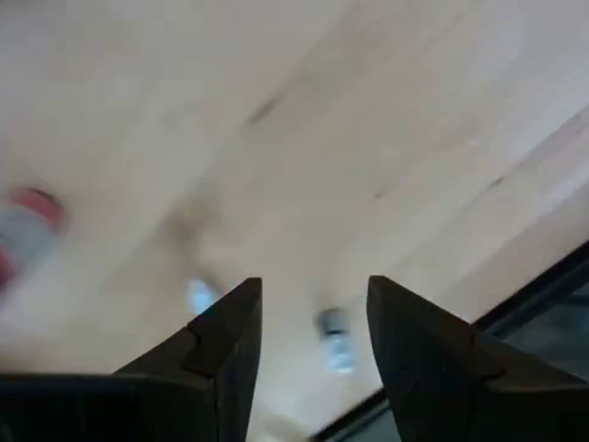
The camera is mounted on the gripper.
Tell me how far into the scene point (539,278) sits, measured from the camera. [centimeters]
31.0 cm

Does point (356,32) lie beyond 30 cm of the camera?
no

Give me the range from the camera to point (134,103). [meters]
0.209 m

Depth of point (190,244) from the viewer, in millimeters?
254 mm

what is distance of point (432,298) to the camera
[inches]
12.0 in

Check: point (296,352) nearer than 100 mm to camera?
no

